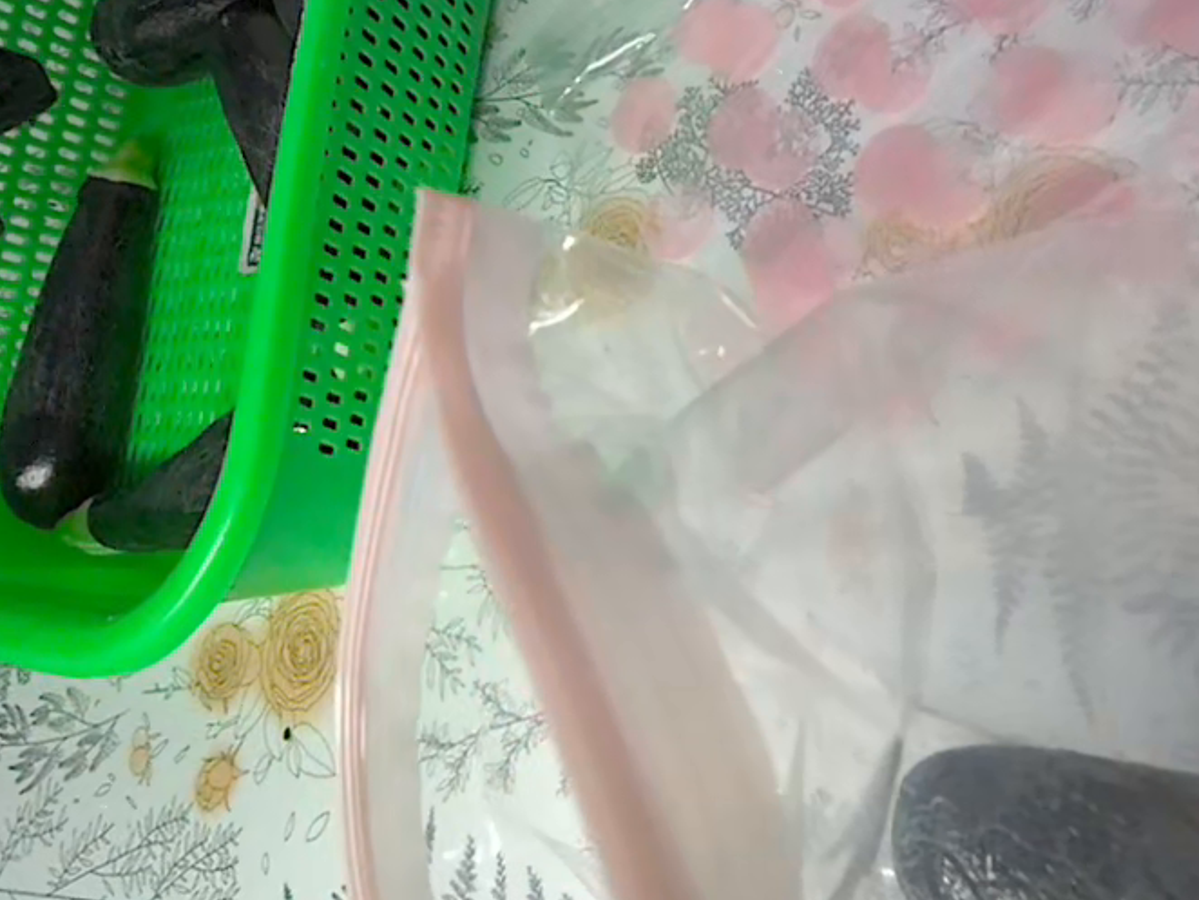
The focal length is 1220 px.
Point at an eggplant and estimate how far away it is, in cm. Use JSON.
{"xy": [71, 393], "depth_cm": 48.2}
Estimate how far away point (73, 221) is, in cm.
50.8
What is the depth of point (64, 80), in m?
0.524
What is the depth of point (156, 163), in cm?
53.8
